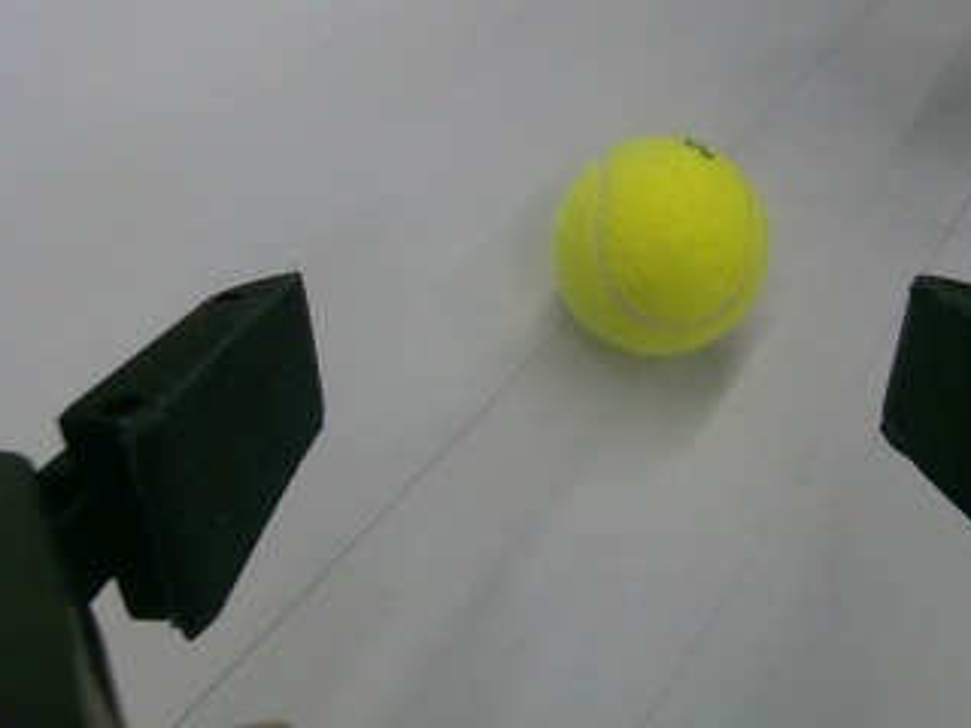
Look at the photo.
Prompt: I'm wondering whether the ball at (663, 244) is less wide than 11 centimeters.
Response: Yes

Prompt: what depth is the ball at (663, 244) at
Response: 177 millimeters

